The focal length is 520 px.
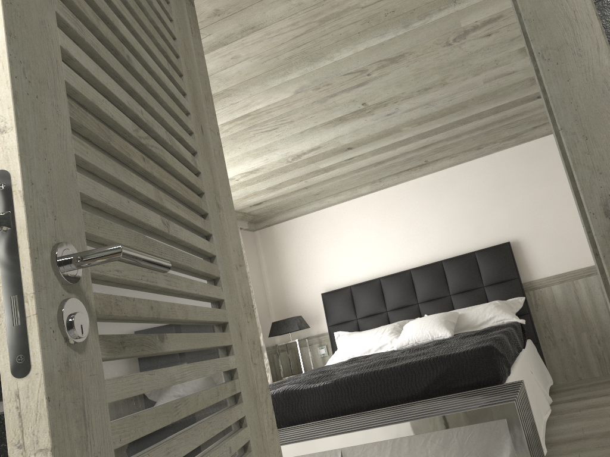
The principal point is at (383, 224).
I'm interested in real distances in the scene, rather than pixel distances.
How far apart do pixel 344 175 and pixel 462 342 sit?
272cm

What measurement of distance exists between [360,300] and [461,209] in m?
1.66

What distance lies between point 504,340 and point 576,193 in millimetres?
2505

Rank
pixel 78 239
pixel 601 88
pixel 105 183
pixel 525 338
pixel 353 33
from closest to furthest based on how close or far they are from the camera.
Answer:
1. pixel 78 239
2. pixel 105 183
3. pixel 601 88
4. pixel 353 33
5. pixel 525 338

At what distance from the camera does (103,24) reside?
108 cm

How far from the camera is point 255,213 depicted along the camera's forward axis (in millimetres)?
6597

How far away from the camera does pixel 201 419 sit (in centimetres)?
117

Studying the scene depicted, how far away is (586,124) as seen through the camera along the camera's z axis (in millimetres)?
1169

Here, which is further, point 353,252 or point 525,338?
point 353,252

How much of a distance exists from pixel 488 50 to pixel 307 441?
9.53 ft

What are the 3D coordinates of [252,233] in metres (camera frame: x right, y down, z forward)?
(-1.76, 0.12, 7.05)

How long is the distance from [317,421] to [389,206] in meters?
3.54

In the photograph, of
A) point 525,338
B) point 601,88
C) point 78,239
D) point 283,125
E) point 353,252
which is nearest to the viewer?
point 78,239

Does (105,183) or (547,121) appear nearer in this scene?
(105,183)

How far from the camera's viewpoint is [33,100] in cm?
75

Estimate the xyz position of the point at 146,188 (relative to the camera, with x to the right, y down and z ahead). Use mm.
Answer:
(-503, -77, 1106)

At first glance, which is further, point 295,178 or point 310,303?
point 310,303

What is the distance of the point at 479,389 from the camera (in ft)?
9.93

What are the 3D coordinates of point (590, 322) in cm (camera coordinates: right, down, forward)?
(224, 106, 561)

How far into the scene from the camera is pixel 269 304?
6.88m

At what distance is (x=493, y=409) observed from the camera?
2.46m

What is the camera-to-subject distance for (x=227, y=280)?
1586 mm

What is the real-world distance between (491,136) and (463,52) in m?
2.19
